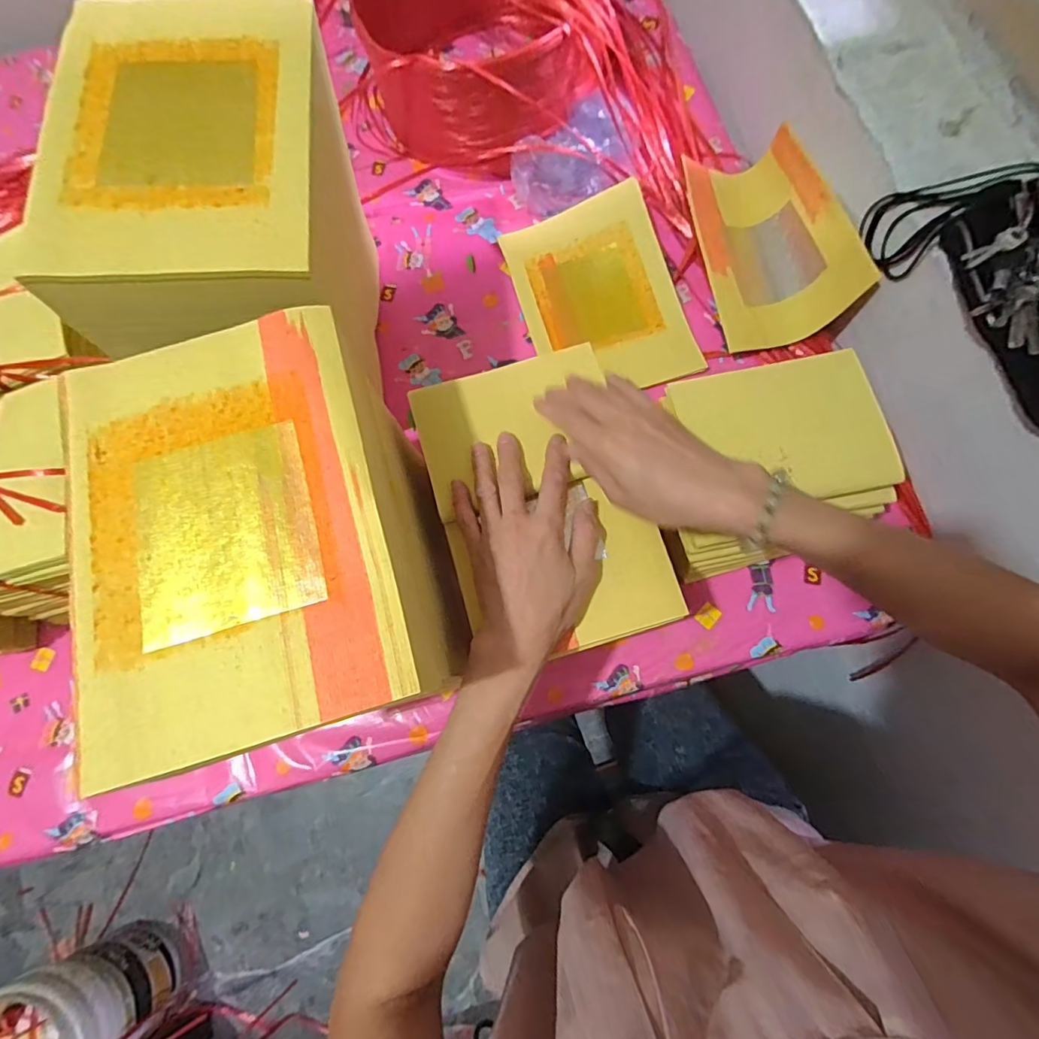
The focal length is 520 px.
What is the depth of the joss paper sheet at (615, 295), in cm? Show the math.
Edges: (576, 204), (646, 388)
Real size ≈ 21.4 cm
Size in the image = √((646 − 576)² + (388 − 204)²) = 197 px
Depth = focal length × real size ÷ size in the image = 520 × 21.4 ÷ 197 = 56.5 cm
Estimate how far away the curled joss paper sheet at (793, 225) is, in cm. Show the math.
Edges: (780, 126), (843, 315)
Real size ≈ 20.9 cm
Size in the image = √((843 − 780)² + (315 − 126)²) = 199 px
Depth = focal length × real size ÷ size in the image = 520 × 20.9 ÷ 199 = 54.6 cm
